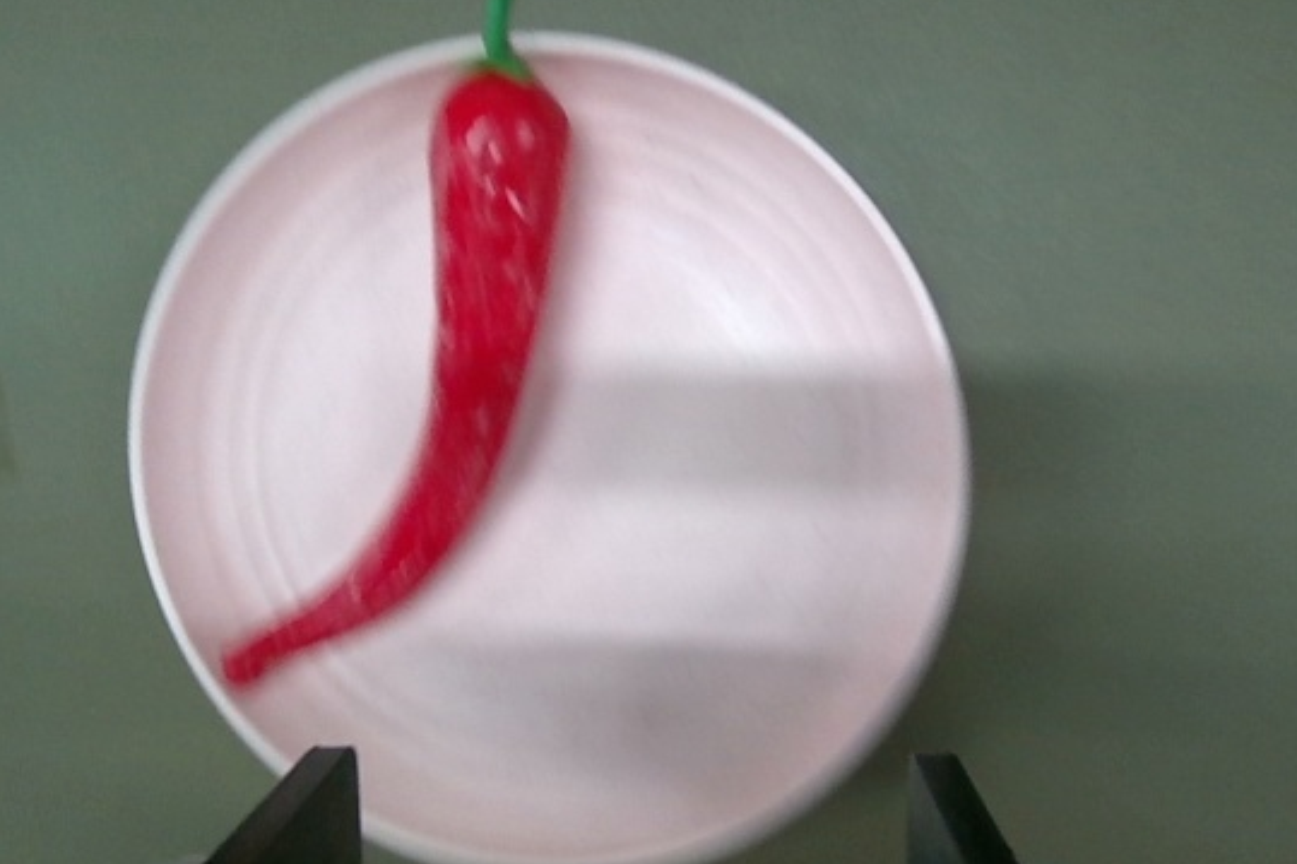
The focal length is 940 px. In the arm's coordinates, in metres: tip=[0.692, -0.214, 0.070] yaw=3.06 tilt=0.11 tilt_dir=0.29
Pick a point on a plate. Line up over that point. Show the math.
Plate: at (691, 605)
Where the gripper would land: (682, 634)
Error right in the image ≈ 0.002 m
Error up in the image ≈ 0.007 m
Image right, in the arm's axes = (cos(yaw), sin(yaw)) = (cos(3.06), sin(3.06)) = (-0.997, 0.082)
Image up, in the arm's axes = (-sin(yaw), cos(yaw)) = (-0.082, -0.997)
Move = error right × image right + error up × image up = 0.002 × (-0.997, 0.082) + 0.007 × (-0.082, -0.997) = (-0.003, -0.007) m
Target = tip + move = (0.692, -0.214) + (-0.003, -0.007) = (0.689, -0.221) m
Distance to move = √((-0.003)² + (-0.007)²) = 0.008 m
Lined up before the move (within 0.02 m)? 0.008 < 0.02, so yes
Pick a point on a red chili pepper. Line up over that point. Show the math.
Red chili pepper: at (499, 131)
Where the gripper would land: (682, 634)
Error right in the image ≈ -0.036 m
Error up in the image ≈ 0.118 m
Image right, in the arm's axes = (cos(yaw), sin(yaw)) = (cos(3.06), sin(3.06)) = (-0.997, 0.082)
Image up, in the arm's axes = (-sin(yaw), cos(yaw)) = (-0.082, -0.997)
Move = error right × image right + error up × image up = -0.036 × (-0.997, 0.082) + 0.118 × (-0.082, -0.997) = (0.026, -0.121) m
Target = tip + move = (0.692, -0.214) + (0.026, -0.121) = (0.718, -0.335) m
Distance to move = √(0.026² + (-0.121)²) = 0.124 m
Lined up before the move (within 0.02 m)? 0.124 ≥ 0.02, so no
